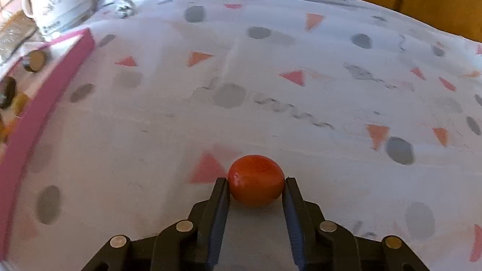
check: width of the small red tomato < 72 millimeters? yes
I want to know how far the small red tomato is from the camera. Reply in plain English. The small red tomato sits 110 millimeters from the camera.
